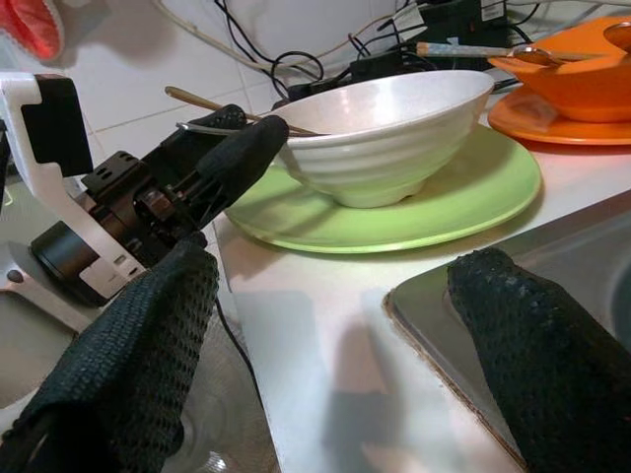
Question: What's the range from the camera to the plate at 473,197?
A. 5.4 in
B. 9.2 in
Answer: B. 9.2 in

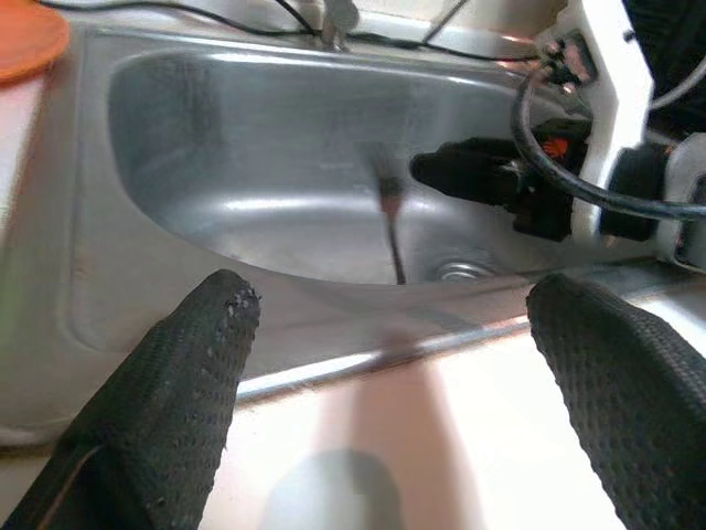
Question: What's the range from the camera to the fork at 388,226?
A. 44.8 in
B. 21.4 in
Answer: B. 21.4 in

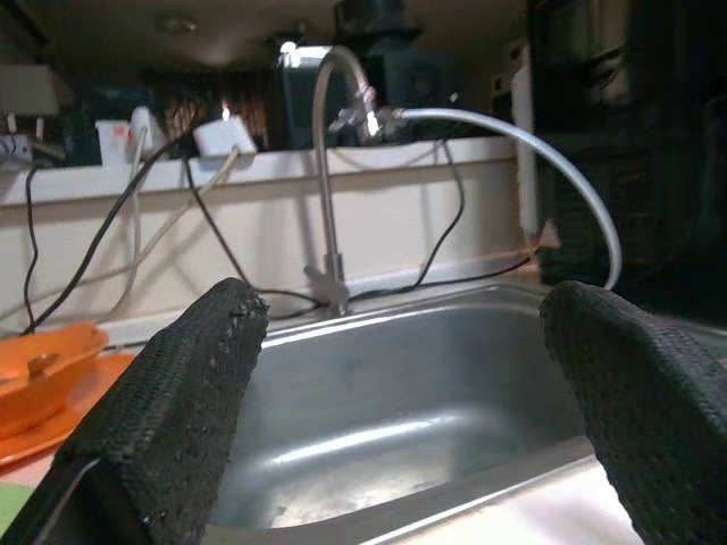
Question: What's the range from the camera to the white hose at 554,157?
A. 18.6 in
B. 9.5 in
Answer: A. 18.6 in

